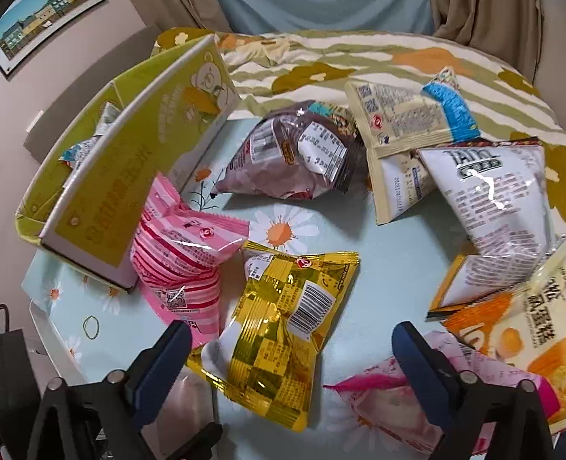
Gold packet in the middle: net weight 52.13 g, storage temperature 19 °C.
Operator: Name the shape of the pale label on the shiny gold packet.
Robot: The label is rectangular.
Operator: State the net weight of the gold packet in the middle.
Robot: The net weight of the gold packet is 52.13 g.
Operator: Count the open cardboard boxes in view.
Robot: There is one open cardboard box.
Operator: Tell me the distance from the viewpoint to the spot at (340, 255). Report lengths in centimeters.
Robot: Roughly 17 centimeters.
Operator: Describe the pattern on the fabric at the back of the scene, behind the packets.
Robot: The fabric has wavy green and cream stripes with orange and brown flower-like shapes.
